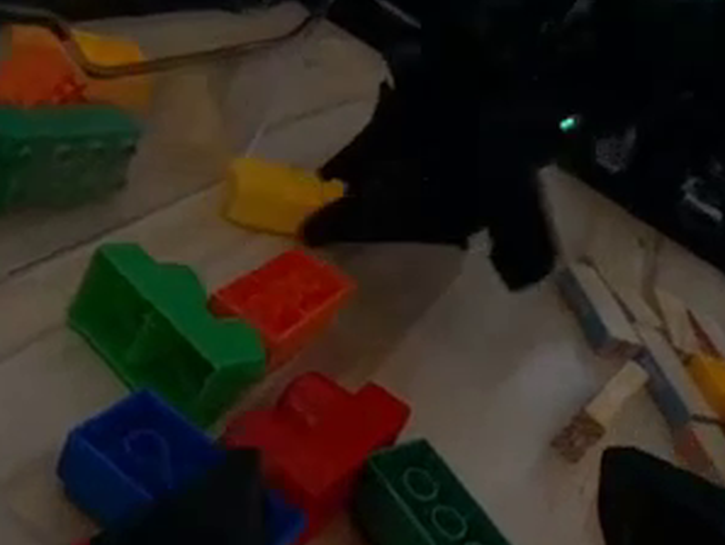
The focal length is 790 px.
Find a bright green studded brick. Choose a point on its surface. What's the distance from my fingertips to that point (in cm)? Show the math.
Where the fingertips would meet: at (441, 488), depth ≈ 11.0 cm
Bright green studded brick: at (47, 156), depth ≈ 30.6 cm
Forward = object depth − fingertip depth = 30.6 − 11.0 = 19.6 cm
Right of the fingertips ≈ -13.5 cm
Down from the fingertips ≈ -9.5 cm
Distance = √(forward² + right² + down²) = √(19.6² + (-13.5)² + (-9.5)²) = 25.6 cm
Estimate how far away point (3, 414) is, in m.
0.247
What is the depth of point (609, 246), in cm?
62.6
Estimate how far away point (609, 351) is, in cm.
46.9
